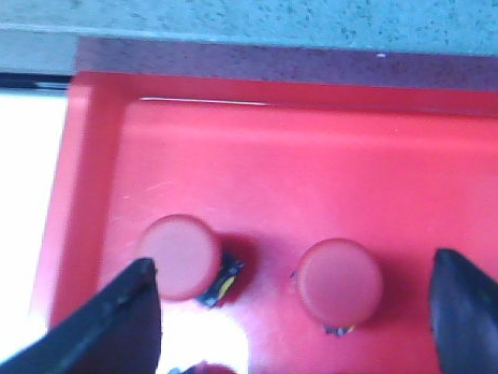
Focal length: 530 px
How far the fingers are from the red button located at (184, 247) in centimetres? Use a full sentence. Distance from the claw tips to the red button located at (184, 247) is estimated at 12.3 cm.
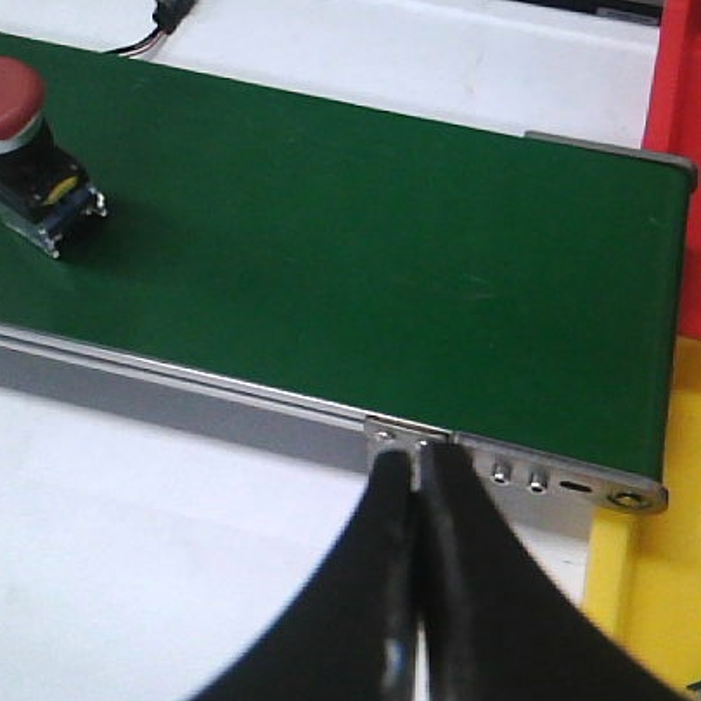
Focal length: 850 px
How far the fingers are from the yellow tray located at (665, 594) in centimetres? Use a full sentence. Distance from the claw tips to the yellow tray located at (665, 594) is estimated at 26.7 cm.
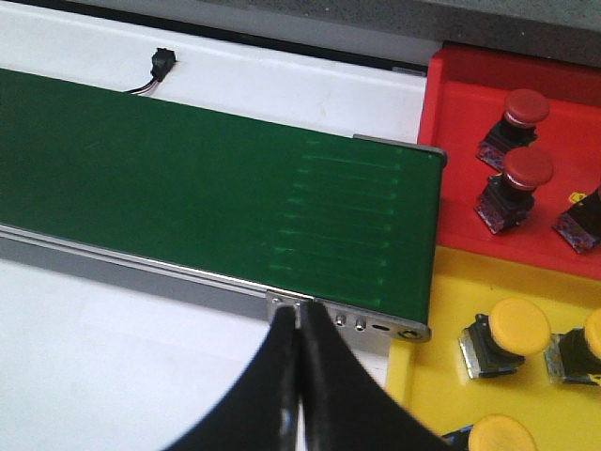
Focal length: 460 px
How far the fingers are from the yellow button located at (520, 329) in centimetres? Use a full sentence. Distance from the claw tips to the yellow button located at (520, 329) is estimated at 22.7 cm.
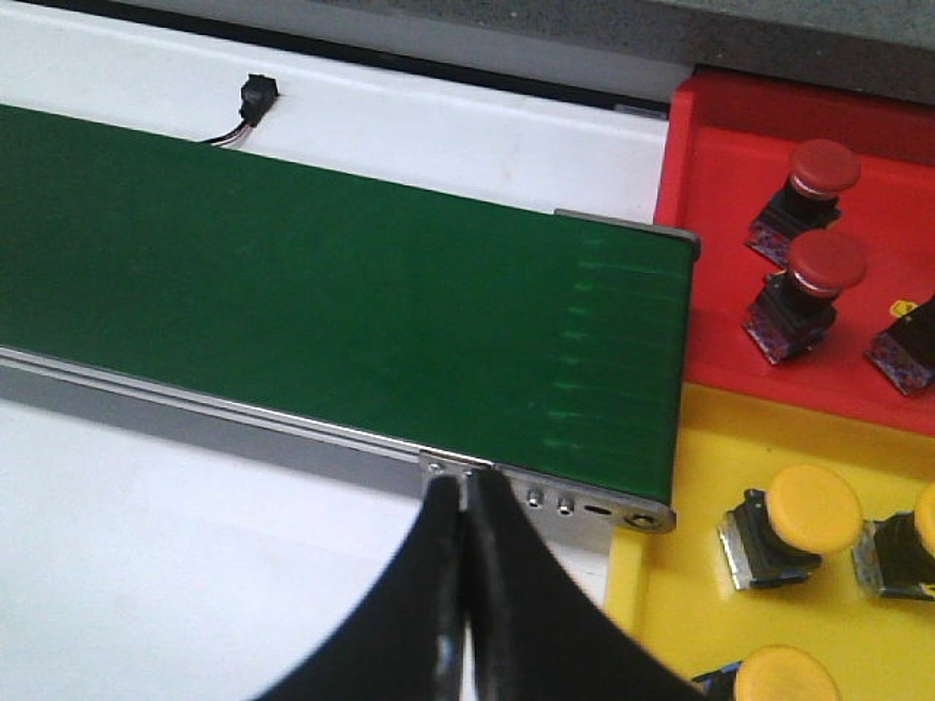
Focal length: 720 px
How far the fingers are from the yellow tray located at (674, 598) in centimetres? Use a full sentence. Distance from the claw tips to the yellow tray located at (674, 598) is estimated at 26.9 cm.
